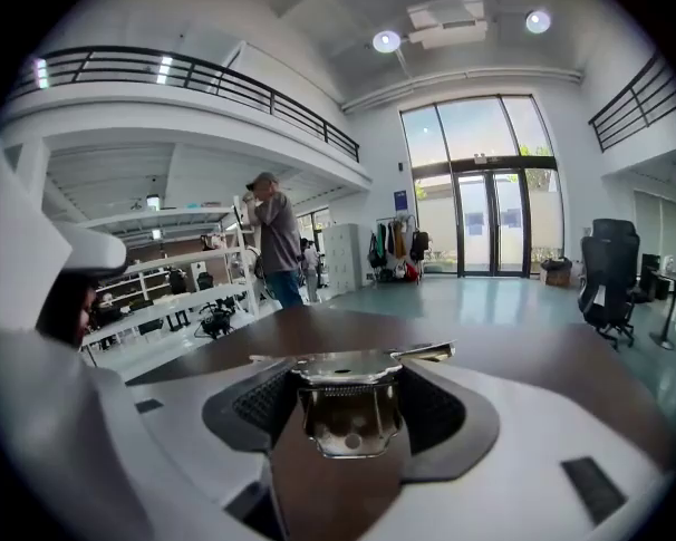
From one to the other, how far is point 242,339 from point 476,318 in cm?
240.8

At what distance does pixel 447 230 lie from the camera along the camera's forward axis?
11.359 ft

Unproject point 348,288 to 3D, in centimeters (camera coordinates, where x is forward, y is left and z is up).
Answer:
(447.4, -28.2, -48.1)

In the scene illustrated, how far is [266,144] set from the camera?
69.23 inches

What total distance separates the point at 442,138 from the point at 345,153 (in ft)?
7.770

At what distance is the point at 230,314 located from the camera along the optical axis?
1843 millimetres

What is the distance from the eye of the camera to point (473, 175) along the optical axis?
2.866 m

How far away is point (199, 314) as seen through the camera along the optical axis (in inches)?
168.40

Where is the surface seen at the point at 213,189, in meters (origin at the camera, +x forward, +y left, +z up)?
(2.819, 2.516, 1.651)

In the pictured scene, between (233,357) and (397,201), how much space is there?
4173mm

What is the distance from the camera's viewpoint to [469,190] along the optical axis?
3.009 metres

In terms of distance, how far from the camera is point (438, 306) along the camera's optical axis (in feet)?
7.467

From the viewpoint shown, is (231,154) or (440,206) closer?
(231,154)

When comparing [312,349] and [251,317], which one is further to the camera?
[251,317]

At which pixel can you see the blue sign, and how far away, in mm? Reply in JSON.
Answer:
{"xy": [402, 199], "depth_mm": 3650}

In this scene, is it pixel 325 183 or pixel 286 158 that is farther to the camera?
pixel 325 183

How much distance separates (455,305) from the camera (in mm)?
2180

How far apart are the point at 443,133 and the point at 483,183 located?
153.1cm
